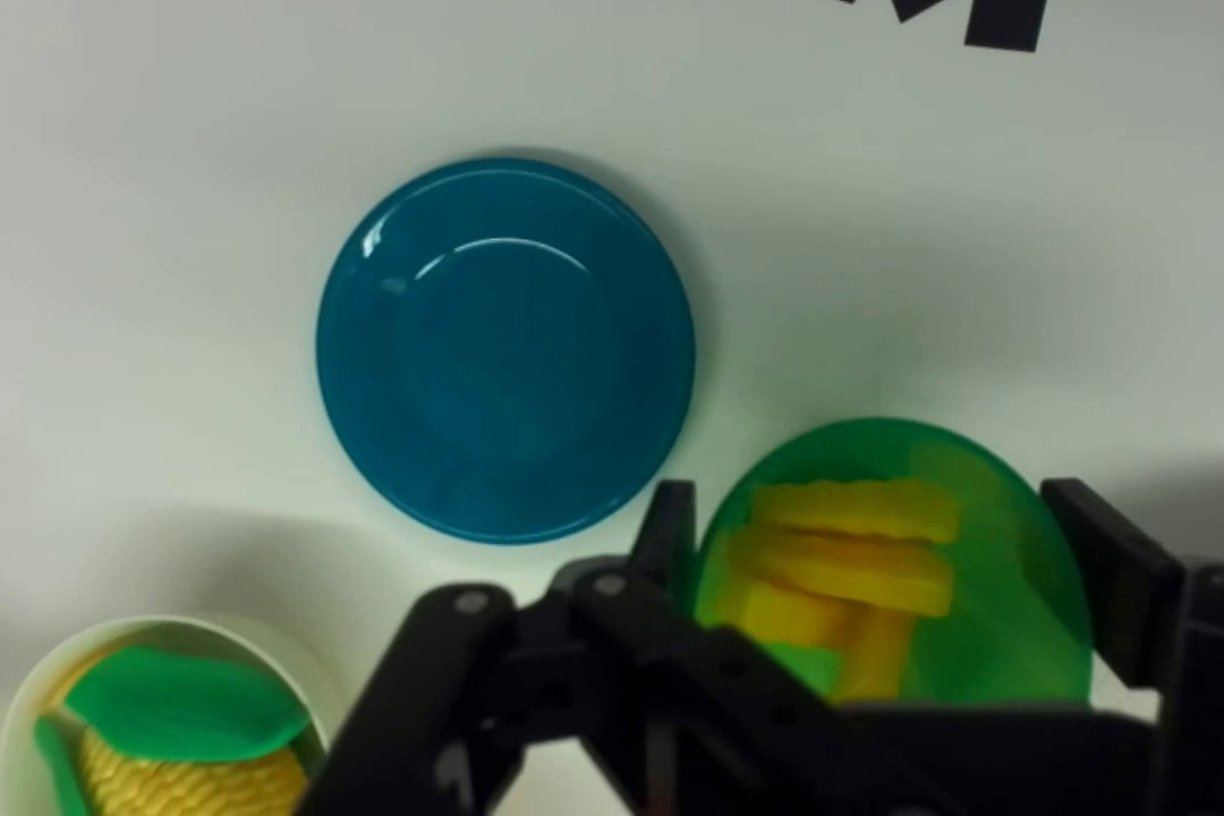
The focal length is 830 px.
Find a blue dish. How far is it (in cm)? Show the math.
Location: (508, 351)
Opposite edges: (506, 159), (506, 544)
Apparent span = 544 - 159 = 385 px
Physical span ≈ 9.9 cm
Distance = focal length · physical span / apparent span = 830 · 9.9 / 385 = 21.3 cm
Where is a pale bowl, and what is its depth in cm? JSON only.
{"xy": [271, 647], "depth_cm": 20.7}
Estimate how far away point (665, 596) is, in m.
0.12
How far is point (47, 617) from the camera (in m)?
0.23
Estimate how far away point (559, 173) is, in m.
0.21
